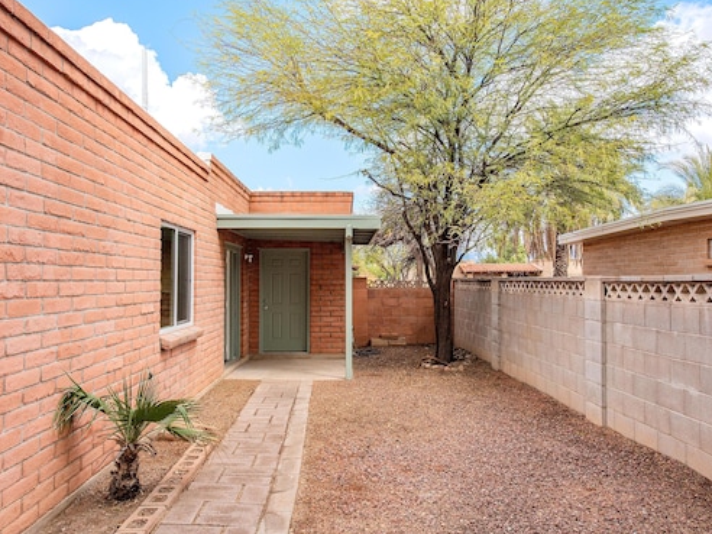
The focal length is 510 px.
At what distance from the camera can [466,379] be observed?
8.59 metres

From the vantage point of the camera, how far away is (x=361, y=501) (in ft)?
12.2

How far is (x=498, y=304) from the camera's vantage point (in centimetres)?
935

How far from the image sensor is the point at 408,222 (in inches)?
375

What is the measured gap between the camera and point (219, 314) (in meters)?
8.22

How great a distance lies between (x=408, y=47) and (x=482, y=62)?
1.27m

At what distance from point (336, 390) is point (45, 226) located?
17.3 feet

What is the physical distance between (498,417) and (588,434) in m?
1.06

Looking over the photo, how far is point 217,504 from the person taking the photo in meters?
3.56

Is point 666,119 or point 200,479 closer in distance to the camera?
point 200,479

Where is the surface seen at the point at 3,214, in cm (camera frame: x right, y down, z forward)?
(-194, -29, 273)

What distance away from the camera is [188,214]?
646 cm

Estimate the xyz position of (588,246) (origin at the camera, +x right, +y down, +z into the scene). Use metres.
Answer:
(5.93, -0.52, 13.32)

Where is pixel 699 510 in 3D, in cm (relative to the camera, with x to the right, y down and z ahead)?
(233, 165, 358)

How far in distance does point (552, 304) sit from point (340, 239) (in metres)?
4.59

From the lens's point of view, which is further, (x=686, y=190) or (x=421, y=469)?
(x=686, y=190)

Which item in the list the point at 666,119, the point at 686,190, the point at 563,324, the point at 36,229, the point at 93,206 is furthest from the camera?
the point at 686,190

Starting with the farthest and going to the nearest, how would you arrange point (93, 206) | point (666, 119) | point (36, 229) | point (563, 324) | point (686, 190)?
point (686, 190) → point (666, 119) → point (563, 324) → point (93, 206) → point (36, 229)

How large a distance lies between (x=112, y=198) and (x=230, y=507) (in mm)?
2590

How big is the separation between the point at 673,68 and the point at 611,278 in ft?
13.6

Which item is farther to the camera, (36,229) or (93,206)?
(93,206)

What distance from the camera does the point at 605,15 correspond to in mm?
7714

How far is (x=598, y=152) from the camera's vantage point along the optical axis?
7.43 m
